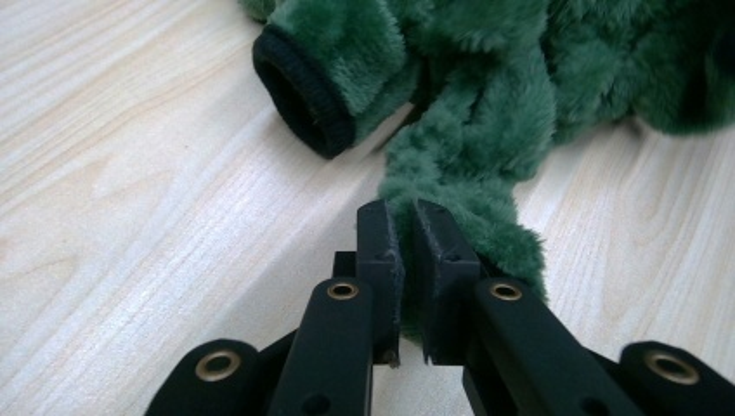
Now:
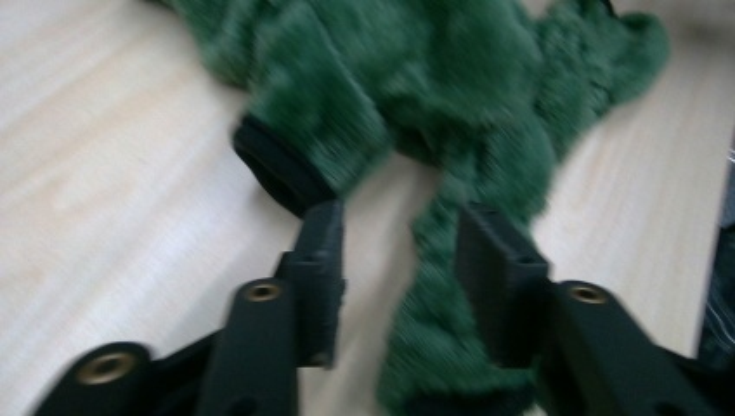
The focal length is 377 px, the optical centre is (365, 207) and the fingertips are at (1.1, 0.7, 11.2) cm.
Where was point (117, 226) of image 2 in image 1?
[158, 213]
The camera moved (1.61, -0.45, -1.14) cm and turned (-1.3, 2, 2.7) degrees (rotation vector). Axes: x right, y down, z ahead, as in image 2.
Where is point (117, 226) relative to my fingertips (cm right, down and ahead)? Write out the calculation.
Same point in image 1: (158, 213)
Lens distortion: small
Without the rotation = (158, 213) rotated by (1.3, -2, -2.7) degrees = (141, 215)
Disparity in x = 141 - 117 = 24 px
Pixels from centre = 141 - 365 = -224 px
Depth = (focal length * move right - pixels from centre * move ahead) / disparity = (377 * 1.61 - (-224) * (-1.14)) / 24 = (606.97 - 255.36) / 24 = 351.61 / 24 = 14.7 cm
Right of the camera = (x - centre x) * depth / focal length = (117 - 365) * 14.7 / 377 = -9.7 cm
Down from the camera = (y - centre y) * depth / focal length = (226 - 207) * 14.7 / 377 = 0.7 cm
From the fingertips = (right, down, depth) - fingertips = (-9.7, 0.7, 14.7) - (1.1, 0.7, 11.2) = (-10.8, 0.0, 3.5) cm
Between the fingers? no
